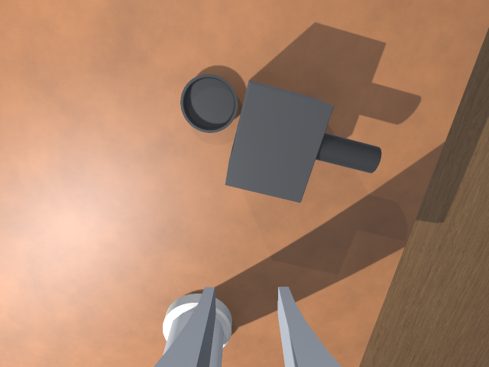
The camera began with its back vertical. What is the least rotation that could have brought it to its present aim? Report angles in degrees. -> 70
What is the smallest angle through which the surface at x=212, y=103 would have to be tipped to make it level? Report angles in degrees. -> 0
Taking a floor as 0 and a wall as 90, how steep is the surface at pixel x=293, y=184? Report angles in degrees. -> 0
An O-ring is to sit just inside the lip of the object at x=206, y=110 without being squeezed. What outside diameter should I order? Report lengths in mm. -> 53
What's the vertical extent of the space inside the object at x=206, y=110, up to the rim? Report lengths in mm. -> 10
